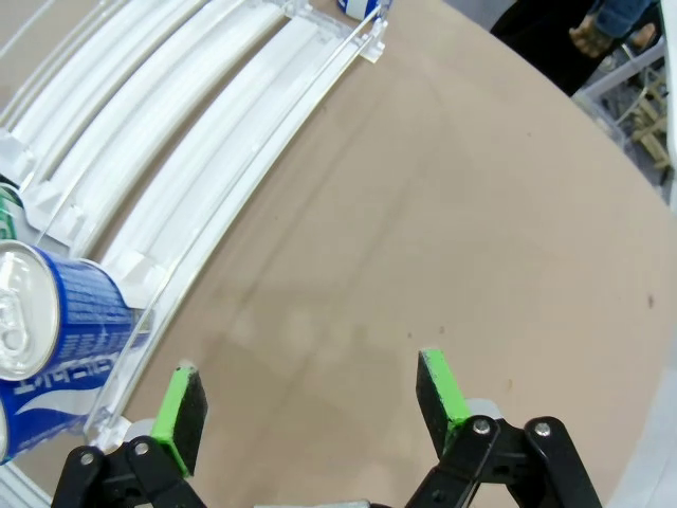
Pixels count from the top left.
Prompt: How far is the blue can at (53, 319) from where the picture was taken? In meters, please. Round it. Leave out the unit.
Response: 0.11

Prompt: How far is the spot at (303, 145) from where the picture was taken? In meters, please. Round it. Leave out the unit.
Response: 0.28

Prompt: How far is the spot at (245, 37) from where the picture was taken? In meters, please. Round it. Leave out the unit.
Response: 0.28

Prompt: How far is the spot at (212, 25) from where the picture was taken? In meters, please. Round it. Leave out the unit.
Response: 0.27

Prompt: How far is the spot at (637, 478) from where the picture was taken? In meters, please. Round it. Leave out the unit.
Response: 0.31

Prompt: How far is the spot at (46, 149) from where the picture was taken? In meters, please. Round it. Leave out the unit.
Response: 0.23

